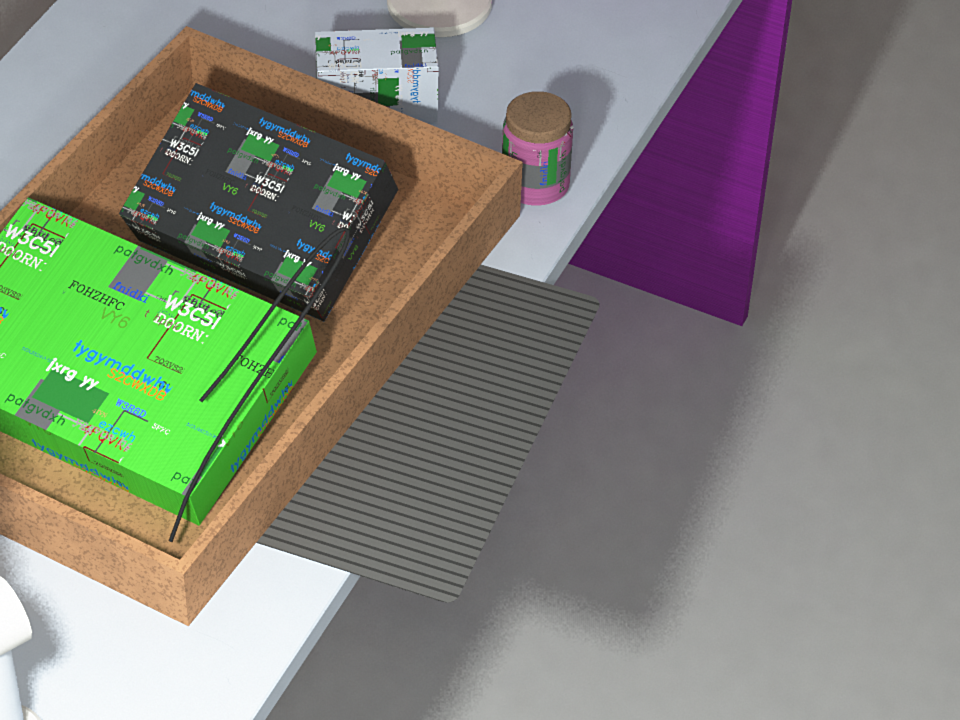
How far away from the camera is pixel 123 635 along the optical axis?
2.324 metres

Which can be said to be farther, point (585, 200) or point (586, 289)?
point (586, 289)

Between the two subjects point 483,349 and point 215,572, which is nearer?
point 215,572

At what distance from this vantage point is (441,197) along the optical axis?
8.862 feet

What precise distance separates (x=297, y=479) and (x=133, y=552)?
0.639 ft

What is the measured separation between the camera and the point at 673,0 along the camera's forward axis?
9.595 ft

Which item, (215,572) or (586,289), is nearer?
(215,572)

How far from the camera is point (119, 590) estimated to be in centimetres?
235.3

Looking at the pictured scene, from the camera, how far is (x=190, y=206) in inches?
101.53

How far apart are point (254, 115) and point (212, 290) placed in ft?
0.718

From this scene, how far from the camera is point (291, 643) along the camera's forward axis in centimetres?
232.2

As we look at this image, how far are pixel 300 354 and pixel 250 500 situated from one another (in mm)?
175

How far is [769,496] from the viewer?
131.59 inches

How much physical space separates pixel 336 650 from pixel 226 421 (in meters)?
0.849

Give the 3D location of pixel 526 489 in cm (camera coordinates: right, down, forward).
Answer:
(5.8, 16.3, 334.1)

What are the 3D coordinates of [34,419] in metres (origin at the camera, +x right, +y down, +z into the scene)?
(-0.405, 0.054, 2.416)

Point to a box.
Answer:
(134,360)

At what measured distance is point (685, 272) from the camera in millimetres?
3519
